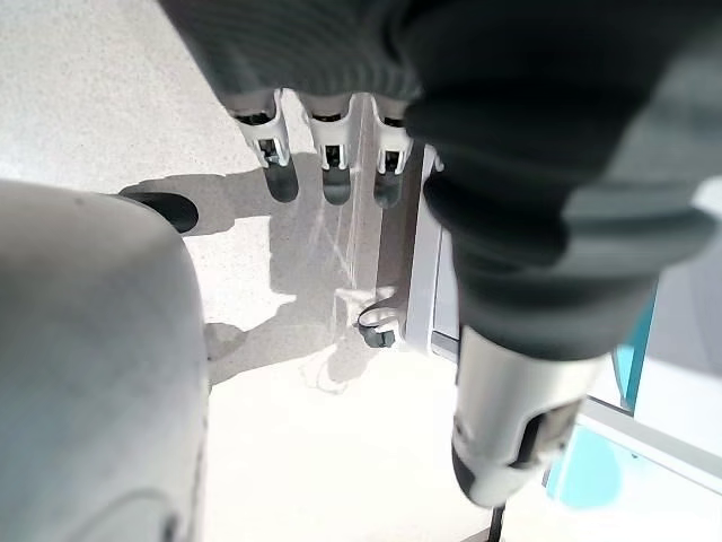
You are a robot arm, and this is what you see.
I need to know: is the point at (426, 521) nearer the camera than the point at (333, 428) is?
no
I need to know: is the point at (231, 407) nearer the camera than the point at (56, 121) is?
no
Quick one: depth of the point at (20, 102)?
50.0 cm
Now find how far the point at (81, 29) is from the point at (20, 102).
14.1 cm
